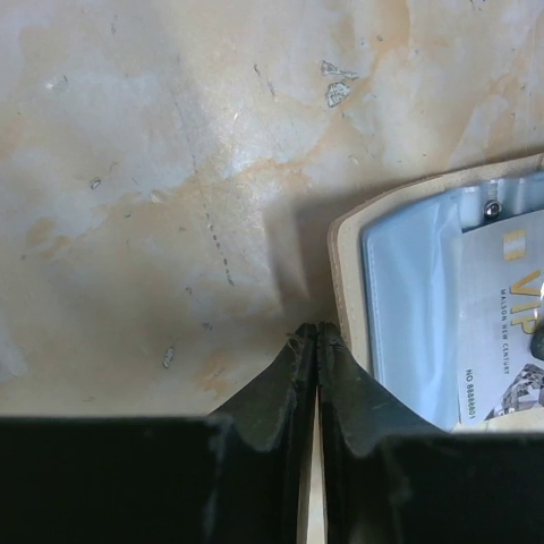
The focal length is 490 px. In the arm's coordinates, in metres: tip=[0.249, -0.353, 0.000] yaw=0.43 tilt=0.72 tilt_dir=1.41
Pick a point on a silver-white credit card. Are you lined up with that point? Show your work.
Silver-white credit card: pixel (526, 252)
Going straight down, the gripper lands at: (310, 333)
Gap right in the picture ≈ 0.081 m
Gap up in the picture ≈ 0.019 m
Picture right, in the arm's axes = (cos(yaw), sin(yaw)) = (cos(0.43), sin(0.43)) = (0.909, 0.417)
Picture up, in the arm's axes = (-sin(yaw), cos(yaw)) = (-0.417, 0.909)
Move = gap right × picture right + gap up × picture up = 0.081 × (0.909, 0.417) + 0.019 × (-0.417, 0.909) = (0.066, 0.051) m
New position = tip + move = (0.249, -0.353) + (0.066, 0.051) = (0.315, -0.302) m
Length of the move = √(0.066² + 0.051²) = 0.083 m
Lined up (within 0.02 m)? 0.083 ≥ 0.02, so no
